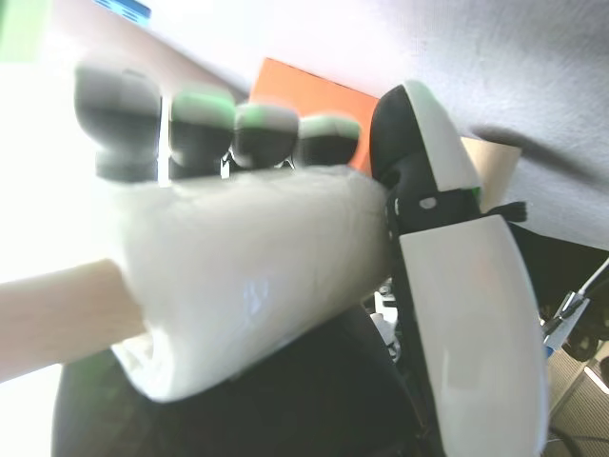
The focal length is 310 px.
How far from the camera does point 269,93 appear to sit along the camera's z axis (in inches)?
8.89

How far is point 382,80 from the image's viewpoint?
0.16 meters

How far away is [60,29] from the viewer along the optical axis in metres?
0.31

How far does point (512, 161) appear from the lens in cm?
15.3

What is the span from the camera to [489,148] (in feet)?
0.50

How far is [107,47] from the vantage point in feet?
1.14
